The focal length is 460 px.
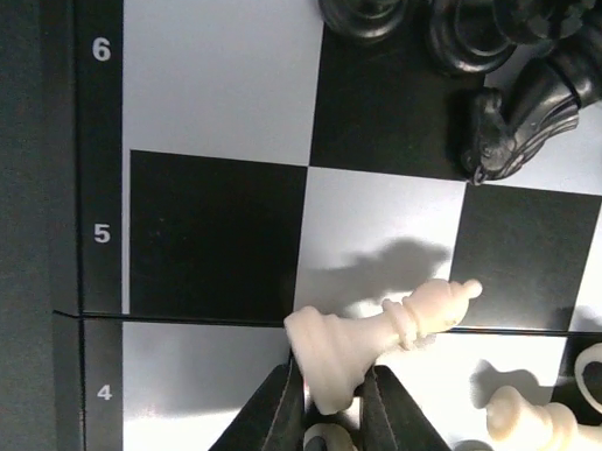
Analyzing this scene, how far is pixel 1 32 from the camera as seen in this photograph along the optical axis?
0.290ft

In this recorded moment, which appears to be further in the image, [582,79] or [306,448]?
[306,448]

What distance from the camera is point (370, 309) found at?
9.4 cm

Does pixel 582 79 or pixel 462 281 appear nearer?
pixel 582 79

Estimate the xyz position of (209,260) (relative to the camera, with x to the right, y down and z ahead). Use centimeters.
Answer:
(-1.7, 0.7, 8.8)

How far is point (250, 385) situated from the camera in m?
0.096

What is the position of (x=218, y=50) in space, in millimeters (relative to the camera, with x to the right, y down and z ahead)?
(-14, -30, 79)

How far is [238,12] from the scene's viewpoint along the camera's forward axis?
7.8cm

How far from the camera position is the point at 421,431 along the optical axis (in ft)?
0.208

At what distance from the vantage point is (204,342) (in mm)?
92

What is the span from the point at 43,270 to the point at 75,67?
46 millimetres

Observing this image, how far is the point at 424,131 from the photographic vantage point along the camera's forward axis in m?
0.085

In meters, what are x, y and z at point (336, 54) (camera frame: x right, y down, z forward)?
(0.006, -0.030, 0.080)

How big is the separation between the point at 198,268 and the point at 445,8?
6.3cm

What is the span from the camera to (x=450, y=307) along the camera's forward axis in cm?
8.2

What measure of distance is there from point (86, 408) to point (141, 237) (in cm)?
3.8

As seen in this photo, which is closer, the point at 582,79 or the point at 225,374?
the point at 582,79

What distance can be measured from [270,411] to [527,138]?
6.4cm

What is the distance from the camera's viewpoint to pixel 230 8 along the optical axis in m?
0.077

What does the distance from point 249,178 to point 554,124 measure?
55 mm
